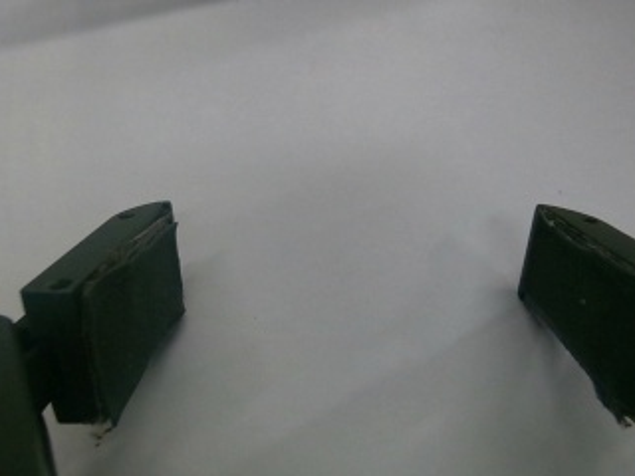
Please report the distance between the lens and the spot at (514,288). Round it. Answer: 11 cm
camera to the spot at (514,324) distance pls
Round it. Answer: 10 cm
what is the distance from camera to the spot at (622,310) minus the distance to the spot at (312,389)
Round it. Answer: -3 cm
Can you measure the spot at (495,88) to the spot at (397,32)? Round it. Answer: 4 cm
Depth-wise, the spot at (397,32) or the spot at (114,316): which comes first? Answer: the spot at (114,316)
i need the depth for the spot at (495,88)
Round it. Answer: 15 cm
